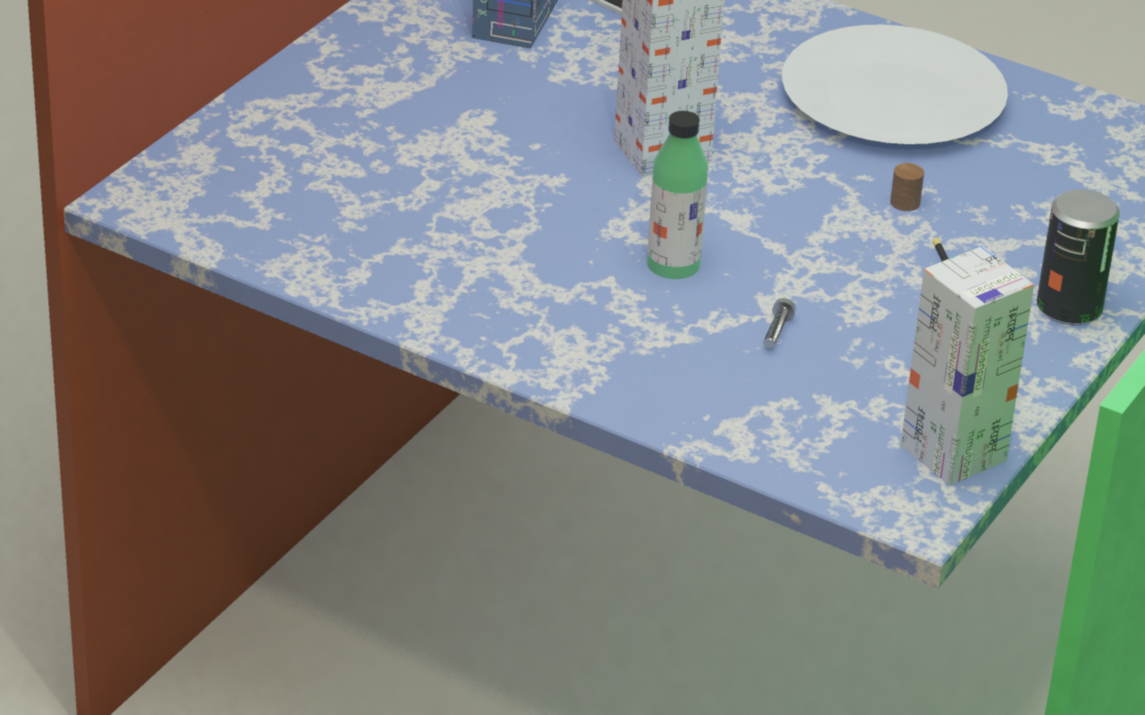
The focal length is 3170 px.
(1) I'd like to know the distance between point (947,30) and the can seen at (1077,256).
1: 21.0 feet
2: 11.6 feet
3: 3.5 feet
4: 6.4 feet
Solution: 4: 6.4 feet
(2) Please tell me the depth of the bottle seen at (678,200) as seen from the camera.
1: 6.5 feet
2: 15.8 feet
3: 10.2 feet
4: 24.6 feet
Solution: 3: 10.2 feet
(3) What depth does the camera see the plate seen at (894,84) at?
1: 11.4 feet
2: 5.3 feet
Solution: 1: 11.4 feet
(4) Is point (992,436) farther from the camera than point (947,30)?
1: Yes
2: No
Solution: 2: No
